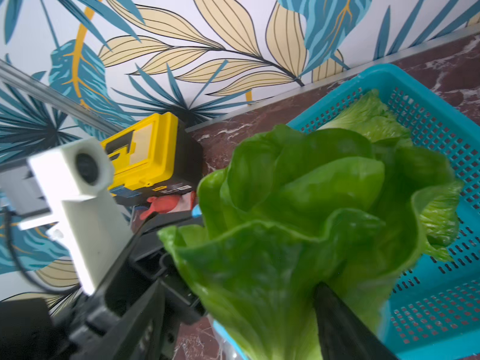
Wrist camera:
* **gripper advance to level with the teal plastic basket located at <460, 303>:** 105 millimeters
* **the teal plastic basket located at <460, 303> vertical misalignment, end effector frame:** down: 163 millimeters
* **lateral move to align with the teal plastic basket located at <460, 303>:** right: 287 millimeters
